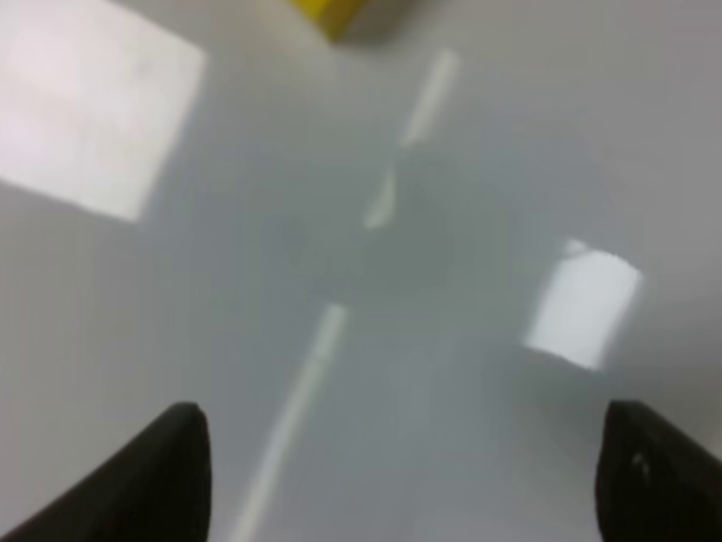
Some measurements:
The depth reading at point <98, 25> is 23.9 centimetres.
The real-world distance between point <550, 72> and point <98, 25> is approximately 15.0 centimetres.
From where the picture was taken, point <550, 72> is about 23.9 centimetres away.
